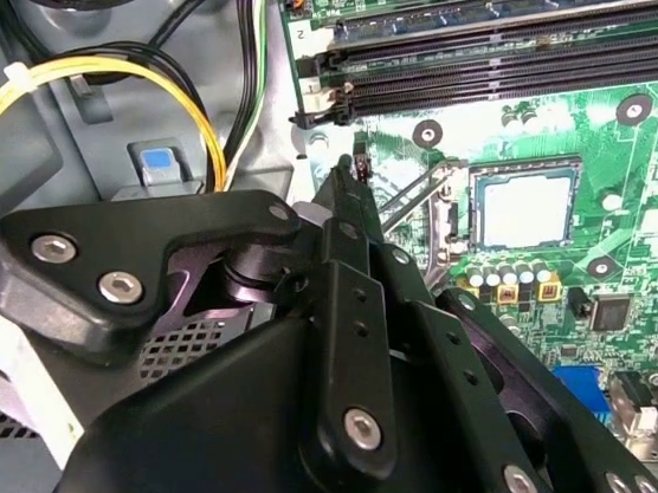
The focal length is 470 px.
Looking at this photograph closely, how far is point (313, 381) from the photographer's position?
0.073 metres

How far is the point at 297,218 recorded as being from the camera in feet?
0.394

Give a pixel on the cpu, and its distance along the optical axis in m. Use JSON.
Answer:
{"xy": [522, 208], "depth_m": 0.196}

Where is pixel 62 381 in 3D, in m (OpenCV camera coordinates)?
(-0.038, 0.019, 0.066)

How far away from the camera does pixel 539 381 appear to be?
0.348ft

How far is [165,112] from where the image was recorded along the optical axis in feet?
0.652

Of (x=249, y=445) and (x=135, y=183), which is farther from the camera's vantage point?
(x=135, y=183)

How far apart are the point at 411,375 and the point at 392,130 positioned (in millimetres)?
117

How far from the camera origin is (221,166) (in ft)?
0.575

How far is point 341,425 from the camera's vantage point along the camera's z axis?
64 millimetres

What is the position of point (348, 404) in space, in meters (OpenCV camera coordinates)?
(0.003, 0.023, 0.068)

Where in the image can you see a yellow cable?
(73, 67)

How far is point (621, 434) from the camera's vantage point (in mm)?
248

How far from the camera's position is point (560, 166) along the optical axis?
0.187m

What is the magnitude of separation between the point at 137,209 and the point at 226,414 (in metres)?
0.045

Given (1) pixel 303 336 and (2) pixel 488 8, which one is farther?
(2) pixel 488 8

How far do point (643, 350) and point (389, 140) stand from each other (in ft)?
0.580

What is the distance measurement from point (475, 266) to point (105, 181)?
0.589 feet

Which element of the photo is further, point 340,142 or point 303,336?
point 340,142
